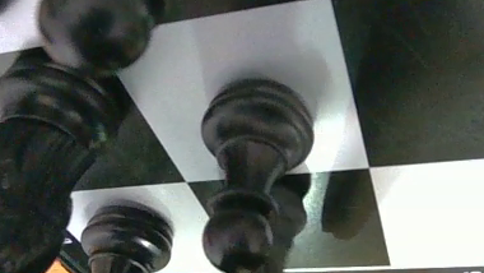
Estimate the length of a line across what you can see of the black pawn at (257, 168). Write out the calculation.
Physical span ≈ 2.4 cm
Endpoints: (257, 81), (257, 268)
Span in pixels = 268 − 81 = 187 px
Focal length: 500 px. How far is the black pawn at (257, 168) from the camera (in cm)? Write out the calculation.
Distance from the camera = focal length × physical span / span in pixels = 500 × 2.4 / 187 = 6.4 cm
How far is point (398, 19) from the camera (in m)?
0.058
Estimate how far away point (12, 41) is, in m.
0.067
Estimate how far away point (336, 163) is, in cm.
7.8
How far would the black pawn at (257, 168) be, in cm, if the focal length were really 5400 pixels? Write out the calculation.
Distance from the camera = focal length × physical span / span in pixels = 5400 × 2.4 / 187 = 69.3 cm
